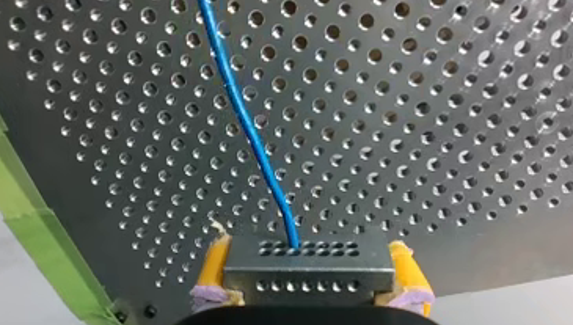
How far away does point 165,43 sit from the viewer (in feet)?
0.957

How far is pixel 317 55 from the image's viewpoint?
0.285 metres

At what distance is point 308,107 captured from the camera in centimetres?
29.9

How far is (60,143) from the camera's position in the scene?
0.332m

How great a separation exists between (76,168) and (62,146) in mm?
18

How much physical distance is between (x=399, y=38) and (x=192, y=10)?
12.0cm

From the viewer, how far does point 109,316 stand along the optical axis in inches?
16.10

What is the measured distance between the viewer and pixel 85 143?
1.090 feet

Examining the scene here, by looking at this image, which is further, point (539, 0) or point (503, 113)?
point (503, 113)

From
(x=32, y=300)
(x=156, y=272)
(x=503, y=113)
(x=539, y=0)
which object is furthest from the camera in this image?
(x=32, y=300)

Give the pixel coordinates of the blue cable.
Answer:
(244,118)

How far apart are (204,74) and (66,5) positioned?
0.285 feet

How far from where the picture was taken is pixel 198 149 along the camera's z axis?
0.323 meters

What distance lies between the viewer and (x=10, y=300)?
1.374 ft

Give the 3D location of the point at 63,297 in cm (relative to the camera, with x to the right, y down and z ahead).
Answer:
(-18.9, 11.5, 40.5)

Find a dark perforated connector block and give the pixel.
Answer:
[306,281]

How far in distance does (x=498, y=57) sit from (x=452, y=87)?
29 millimetres

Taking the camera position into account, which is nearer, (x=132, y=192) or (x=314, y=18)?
(x=314, y=18)

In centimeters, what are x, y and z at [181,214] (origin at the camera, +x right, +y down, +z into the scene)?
(-7.7, 3.8, 34.9)
